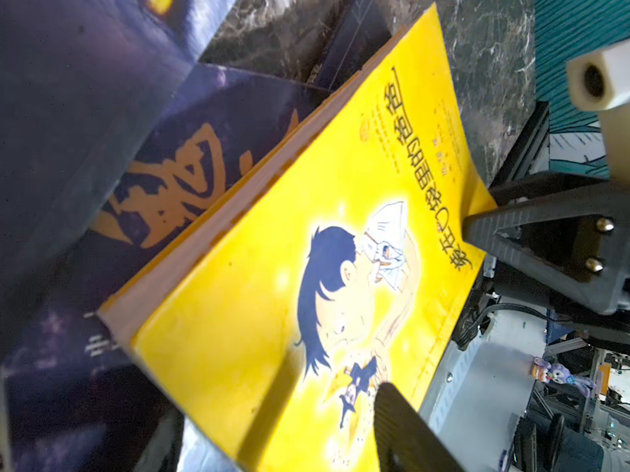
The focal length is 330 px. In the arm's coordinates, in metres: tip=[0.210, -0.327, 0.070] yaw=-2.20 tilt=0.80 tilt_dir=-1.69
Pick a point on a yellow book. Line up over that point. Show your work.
Yellow book: pixel (301, 299)
Going straight down, the gripper lands at: (269, 399)
Gap right in the image ≈ 0.016 m
Gap up in the image ≈ 0.024 m
Image right, in the arm's axes = (cos(yaw), sin(yaw)) = (cos(-2.20), sin(-2.20)) = (-0.589, -0.808)
Image up, in the arm's axes = (-sin(yaw), cos(yaw)) = (0.808, -0.589)
Move = gap right × image right + gap up × image up = 0.016 × (-0.589, -0.808) + 0.024 × (0.808, -0.589) = (0.010, -0.027) m
Target = tip + move = (0.210, -0.327) + (0.010, -0.027) = (0.220, -0.354) m
Length of the move = √(0.010² + (-0.027)²) = 0.029 m
Lined up before the move (within 0.02 m)? 0.029 ≥ 0.02, so no
